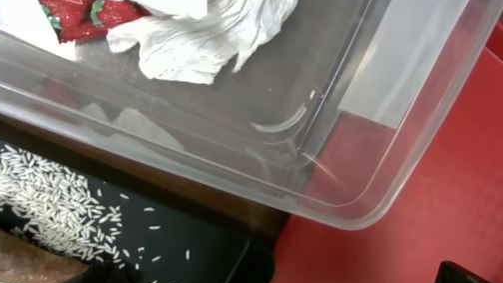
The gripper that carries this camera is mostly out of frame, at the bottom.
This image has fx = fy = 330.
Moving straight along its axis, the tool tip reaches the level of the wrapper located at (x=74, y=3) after 12.2 centimeters.
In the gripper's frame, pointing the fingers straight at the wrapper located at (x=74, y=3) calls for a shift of 11.0 centimeters to the left and 7.4 centimeters up.
